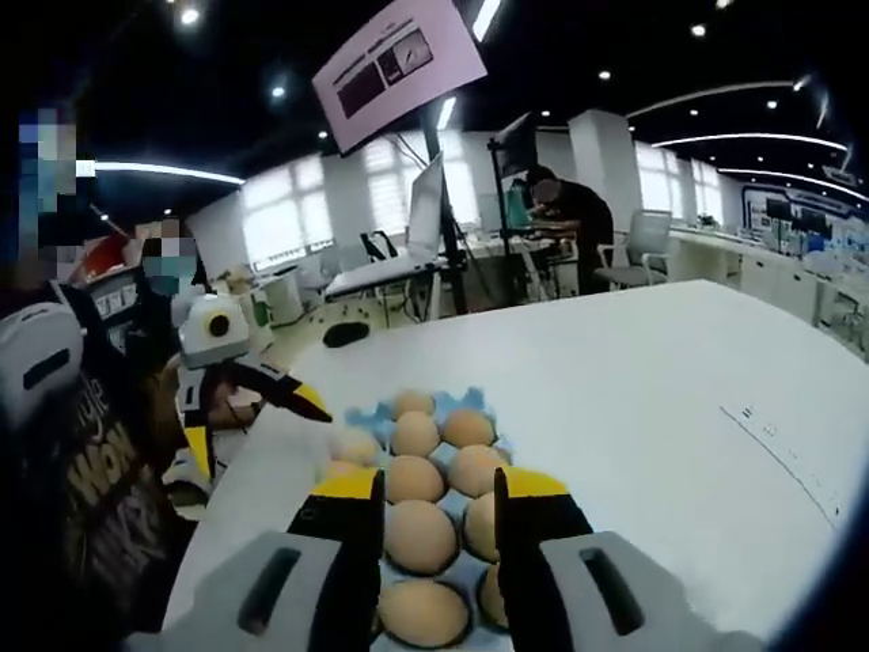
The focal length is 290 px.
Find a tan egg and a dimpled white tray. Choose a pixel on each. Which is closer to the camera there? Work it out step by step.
Tan egg: pixel (466, 427), depth ~ 20.9 cm
Dimpled white tray: pixel (466, 573), depth ~ 11.2 cm
Depths: 11.2 < 20.9
Answer: dimpled white tray
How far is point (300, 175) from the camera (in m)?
3.612
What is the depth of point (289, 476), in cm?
23.8
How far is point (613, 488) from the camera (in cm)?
17.5
